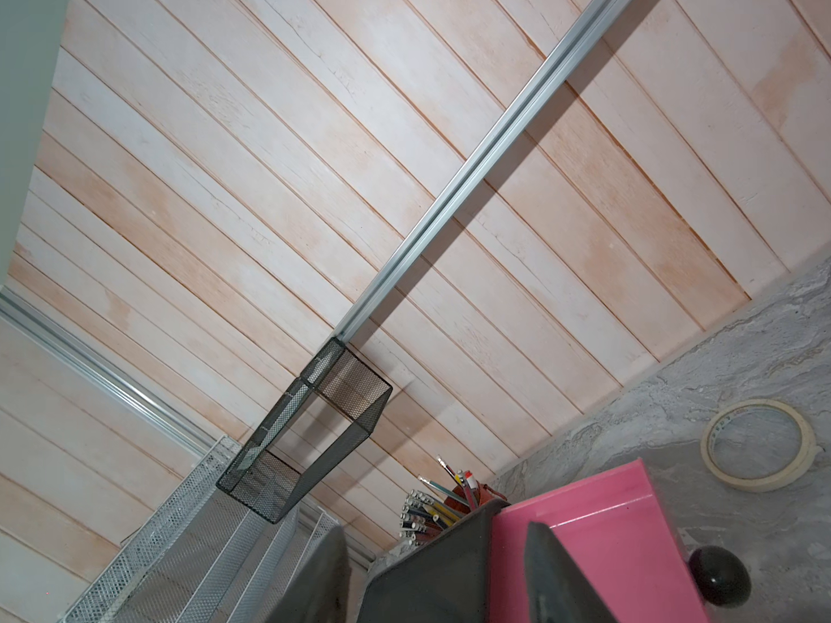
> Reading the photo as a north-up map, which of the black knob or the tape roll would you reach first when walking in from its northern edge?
the tape roll
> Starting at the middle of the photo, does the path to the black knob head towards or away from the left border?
away from
